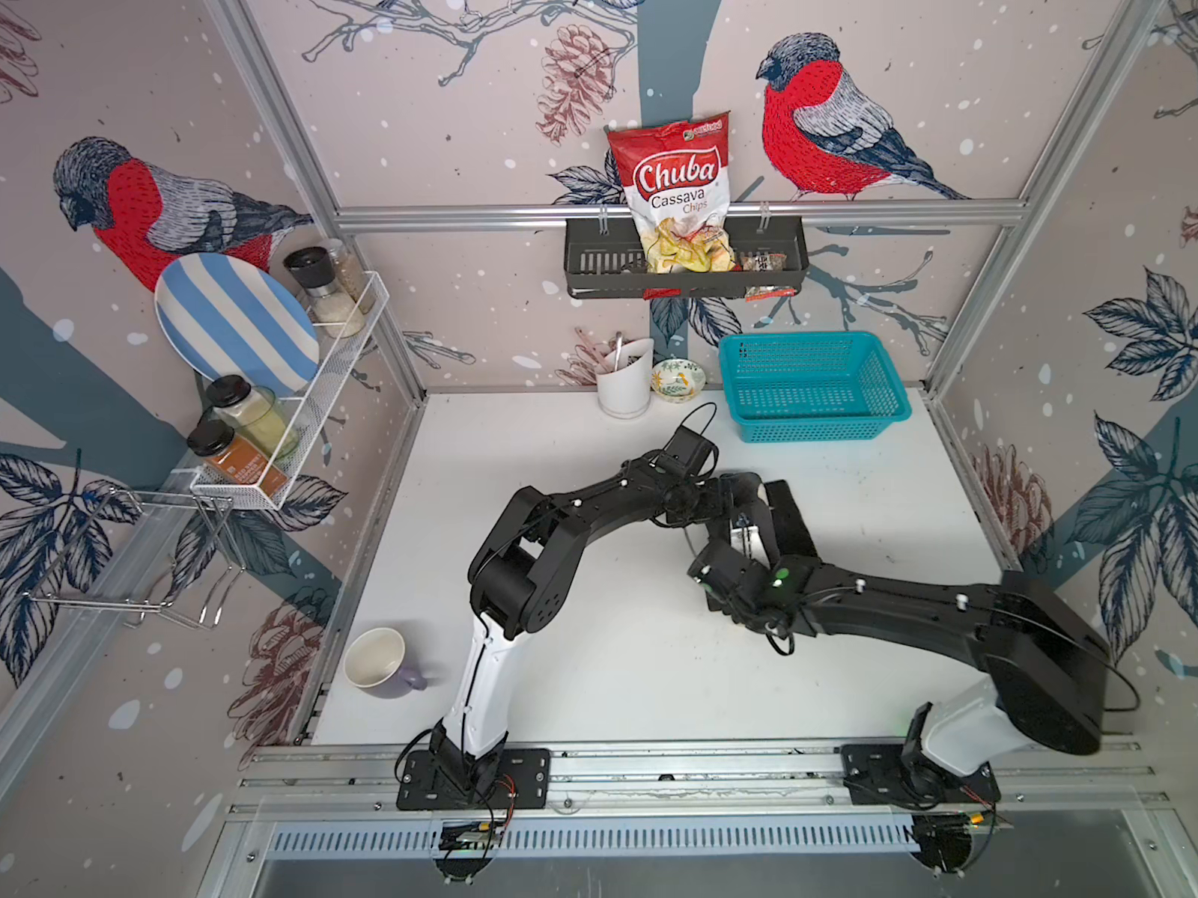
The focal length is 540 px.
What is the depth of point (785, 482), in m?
1.058
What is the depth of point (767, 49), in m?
0.799
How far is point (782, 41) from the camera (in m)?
0.791
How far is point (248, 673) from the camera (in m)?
0.771
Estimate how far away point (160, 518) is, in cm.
60.5
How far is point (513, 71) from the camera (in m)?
0.810
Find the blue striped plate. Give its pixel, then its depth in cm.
(219, 316), 71.1 cm
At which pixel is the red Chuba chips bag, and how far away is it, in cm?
(674, 170), 80.7 cm
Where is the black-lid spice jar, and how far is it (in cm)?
(311, 270), 79.9 cm
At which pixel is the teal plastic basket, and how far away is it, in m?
(779, 386), 1.237 m
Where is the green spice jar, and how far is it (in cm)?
(254, 412), 65.8 cm
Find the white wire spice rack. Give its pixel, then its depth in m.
(257, 462), 0.644 m
